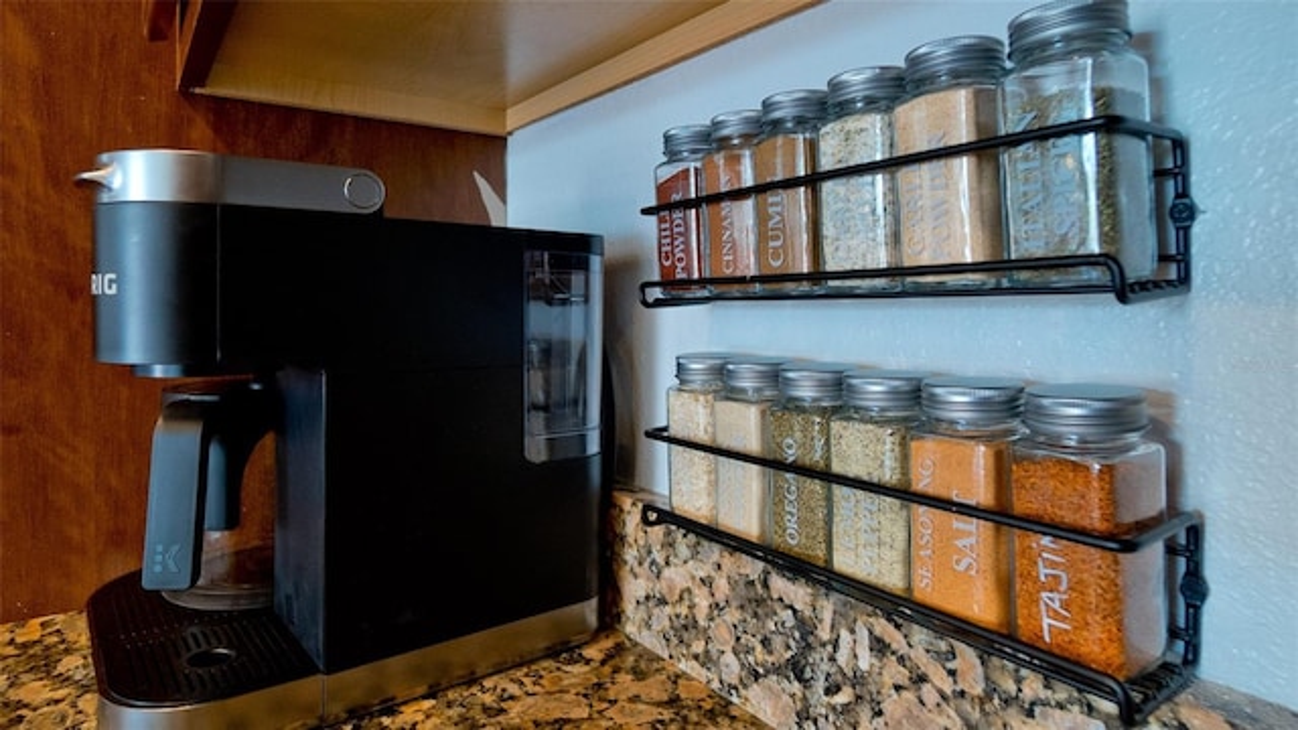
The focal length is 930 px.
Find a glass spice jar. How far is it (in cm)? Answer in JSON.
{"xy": [1092, 499], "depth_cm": 34.1}
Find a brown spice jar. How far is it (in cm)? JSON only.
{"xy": [964, 479], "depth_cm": 37.9}
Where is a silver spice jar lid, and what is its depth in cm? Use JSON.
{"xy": [1086, 410], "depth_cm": 34.2}
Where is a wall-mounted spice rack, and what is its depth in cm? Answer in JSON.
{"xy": [998, 286], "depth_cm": 37.6}
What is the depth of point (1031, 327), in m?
0.413
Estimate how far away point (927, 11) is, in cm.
45.2
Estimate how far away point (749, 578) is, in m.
0.518
